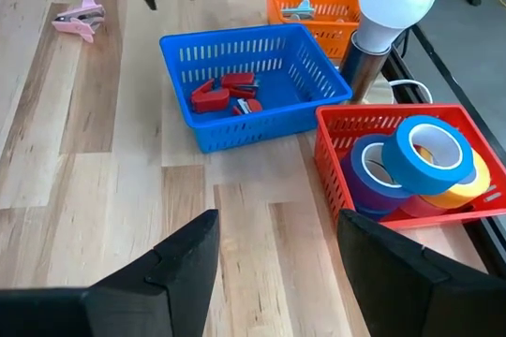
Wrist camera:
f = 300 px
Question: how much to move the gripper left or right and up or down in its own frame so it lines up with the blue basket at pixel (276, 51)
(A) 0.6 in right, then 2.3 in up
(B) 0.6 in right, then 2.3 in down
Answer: A

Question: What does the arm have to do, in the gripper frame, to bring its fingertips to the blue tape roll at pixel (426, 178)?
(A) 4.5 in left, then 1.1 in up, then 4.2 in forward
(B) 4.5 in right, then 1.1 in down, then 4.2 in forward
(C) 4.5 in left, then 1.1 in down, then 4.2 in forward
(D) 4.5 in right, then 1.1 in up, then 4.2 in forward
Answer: B

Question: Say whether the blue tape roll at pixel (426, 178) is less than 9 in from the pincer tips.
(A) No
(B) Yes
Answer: B

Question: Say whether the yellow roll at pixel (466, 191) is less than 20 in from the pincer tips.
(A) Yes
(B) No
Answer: A

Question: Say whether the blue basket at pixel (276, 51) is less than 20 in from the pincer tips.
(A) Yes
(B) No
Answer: A

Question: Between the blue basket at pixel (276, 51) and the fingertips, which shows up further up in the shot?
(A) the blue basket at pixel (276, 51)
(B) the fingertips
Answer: A

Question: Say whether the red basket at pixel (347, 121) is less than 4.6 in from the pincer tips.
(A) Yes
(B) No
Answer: B

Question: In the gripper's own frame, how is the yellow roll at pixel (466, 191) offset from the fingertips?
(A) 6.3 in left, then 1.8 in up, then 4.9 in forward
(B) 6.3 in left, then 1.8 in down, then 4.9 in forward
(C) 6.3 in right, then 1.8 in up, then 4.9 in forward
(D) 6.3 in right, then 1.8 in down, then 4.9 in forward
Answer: D

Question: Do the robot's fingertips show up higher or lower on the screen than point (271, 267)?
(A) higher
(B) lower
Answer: A

